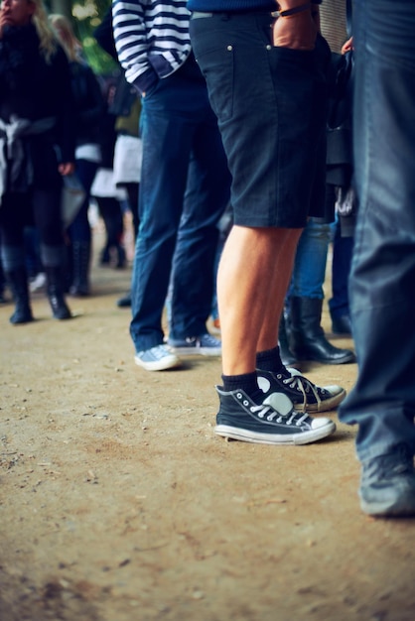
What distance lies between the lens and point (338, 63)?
10.2 feet

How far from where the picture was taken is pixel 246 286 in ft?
8.81

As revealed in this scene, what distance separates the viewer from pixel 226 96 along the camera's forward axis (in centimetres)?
265

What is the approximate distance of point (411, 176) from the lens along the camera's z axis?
2.09m

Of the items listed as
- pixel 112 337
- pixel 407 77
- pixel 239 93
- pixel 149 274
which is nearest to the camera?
pixel 407 77

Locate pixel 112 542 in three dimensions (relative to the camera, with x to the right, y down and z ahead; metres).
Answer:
(-0.25, 0.61, 2.04)

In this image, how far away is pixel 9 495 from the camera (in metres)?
2.43

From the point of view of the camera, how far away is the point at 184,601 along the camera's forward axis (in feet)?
5.72

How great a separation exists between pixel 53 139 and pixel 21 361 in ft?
6.83

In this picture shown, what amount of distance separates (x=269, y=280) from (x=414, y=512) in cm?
98

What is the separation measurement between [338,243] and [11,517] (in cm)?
306

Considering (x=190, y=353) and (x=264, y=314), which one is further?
(x=190, y=353)

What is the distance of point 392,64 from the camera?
2.06 metres

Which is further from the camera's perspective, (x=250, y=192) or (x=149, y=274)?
(x=149, y=274)

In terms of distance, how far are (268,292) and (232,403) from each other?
0.41 meters

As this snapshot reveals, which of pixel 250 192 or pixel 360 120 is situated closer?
pixel 360 120

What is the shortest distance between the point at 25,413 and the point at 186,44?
2.01 metres

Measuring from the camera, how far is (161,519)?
216cm

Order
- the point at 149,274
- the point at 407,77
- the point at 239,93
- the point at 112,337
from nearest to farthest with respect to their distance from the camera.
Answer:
the point at 407,77 < the point at 239,93 < the point at 149,274 < the point at 112,337

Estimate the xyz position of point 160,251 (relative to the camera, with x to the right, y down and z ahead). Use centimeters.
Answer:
(-25, -31, 413)

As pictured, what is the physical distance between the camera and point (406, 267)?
2.10m

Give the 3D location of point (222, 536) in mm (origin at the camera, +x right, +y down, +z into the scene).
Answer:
(40, 587, 2033)

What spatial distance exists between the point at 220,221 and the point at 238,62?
245 cm
